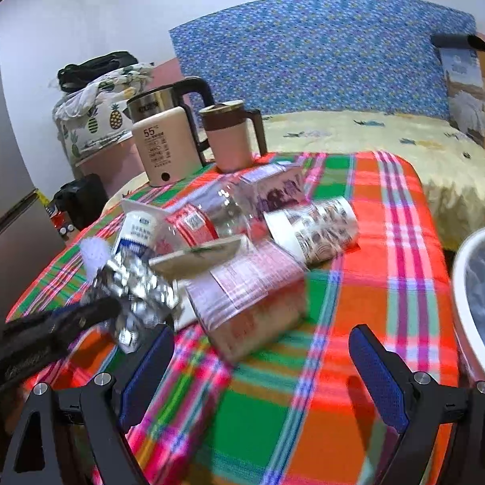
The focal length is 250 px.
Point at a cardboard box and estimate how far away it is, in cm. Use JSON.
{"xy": [251, 298], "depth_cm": 13.9}
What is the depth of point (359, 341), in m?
0.096
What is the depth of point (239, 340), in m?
0.148
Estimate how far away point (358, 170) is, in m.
0.359
